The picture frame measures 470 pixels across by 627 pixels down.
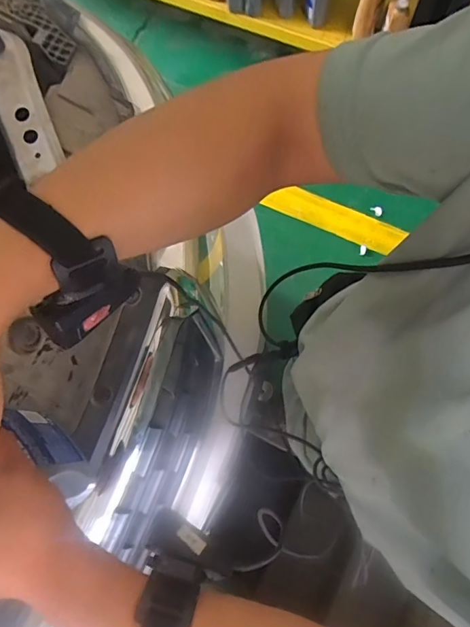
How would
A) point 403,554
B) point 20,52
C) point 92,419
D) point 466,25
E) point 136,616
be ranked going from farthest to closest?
point 20,52
point 92,419
point 403,554
point 136,616
point 466,25

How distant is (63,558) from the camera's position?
0.882 feet

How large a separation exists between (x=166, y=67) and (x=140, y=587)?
1.964 m

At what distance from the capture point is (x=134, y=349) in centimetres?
53.3

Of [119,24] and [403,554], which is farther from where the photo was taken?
[119,24]

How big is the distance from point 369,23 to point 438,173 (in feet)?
4.948

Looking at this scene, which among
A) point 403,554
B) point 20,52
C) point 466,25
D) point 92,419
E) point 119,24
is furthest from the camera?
point 119,24

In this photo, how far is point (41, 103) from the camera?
0.597 m

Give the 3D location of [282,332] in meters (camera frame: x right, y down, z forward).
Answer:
(0.102, 0.041, 0.886)

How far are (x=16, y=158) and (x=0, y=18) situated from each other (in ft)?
0.787

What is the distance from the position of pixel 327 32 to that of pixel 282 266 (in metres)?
1.064

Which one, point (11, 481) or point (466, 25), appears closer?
point (466, 25)

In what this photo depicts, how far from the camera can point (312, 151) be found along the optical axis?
26.9 centimetres

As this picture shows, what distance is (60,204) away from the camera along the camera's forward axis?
9.29 inches

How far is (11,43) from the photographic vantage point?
2.037ft

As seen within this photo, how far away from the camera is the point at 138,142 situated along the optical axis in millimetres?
254

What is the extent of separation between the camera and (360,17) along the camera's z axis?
4.656 feet

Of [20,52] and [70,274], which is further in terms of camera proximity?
[20,52]

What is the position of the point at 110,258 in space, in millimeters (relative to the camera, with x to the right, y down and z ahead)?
(-73, -32, 255)

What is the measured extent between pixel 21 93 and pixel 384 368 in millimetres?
584

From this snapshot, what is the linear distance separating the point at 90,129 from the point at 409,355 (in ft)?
1.738

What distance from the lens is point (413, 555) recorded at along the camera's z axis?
1.096 feet

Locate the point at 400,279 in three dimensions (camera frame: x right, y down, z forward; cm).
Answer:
(13.3, -2.7, 33.2)
